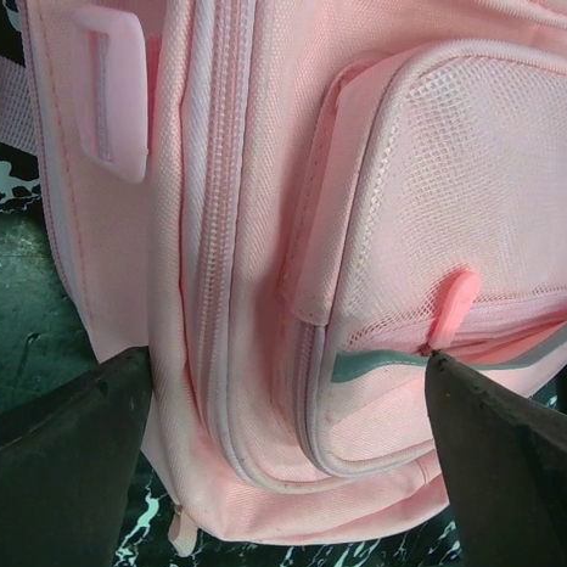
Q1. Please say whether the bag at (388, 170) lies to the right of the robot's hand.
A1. yes

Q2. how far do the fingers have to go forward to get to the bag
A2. 2.7 cm

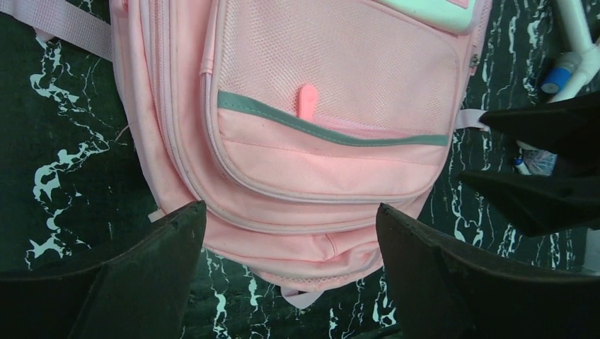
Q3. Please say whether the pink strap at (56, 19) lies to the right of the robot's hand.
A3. no

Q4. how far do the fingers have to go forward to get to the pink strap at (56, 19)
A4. 14.5 cm

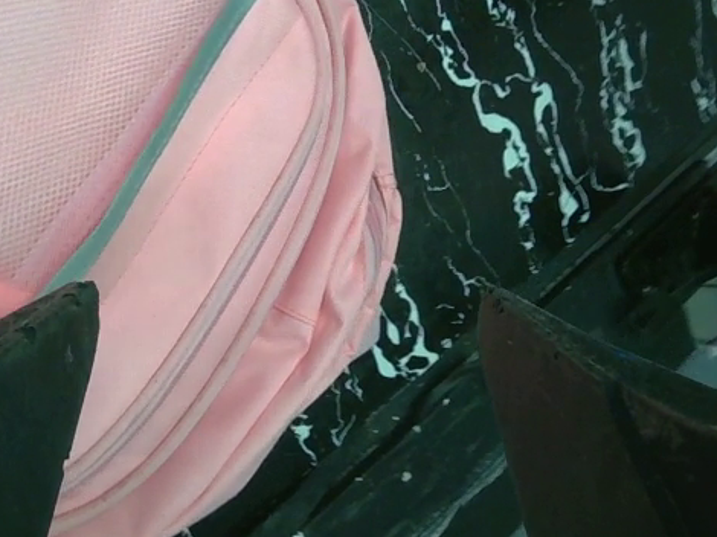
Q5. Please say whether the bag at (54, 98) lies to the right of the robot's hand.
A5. no

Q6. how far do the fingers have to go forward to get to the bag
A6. 8.8 cm

